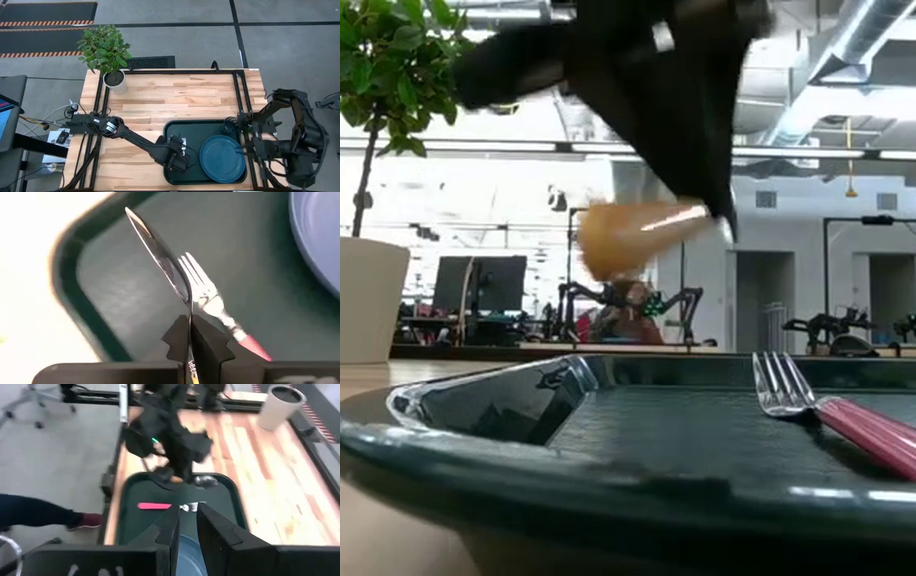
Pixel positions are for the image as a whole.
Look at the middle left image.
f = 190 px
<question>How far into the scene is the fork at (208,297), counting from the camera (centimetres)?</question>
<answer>around 20.0 cm</answer>
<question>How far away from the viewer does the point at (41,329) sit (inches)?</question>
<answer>around 7.7 in</answer>
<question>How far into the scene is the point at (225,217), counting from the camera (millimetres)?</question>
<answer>around 224 mm</answer>
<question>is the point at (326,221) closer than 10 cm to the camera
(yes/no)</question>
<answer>no</answer>
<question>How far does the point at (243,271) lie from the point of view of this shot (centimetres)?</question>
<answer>around 20.9 cm</answer>
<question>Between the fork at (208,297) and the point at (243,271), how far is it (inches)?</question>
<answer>around 1.9 in</answer>
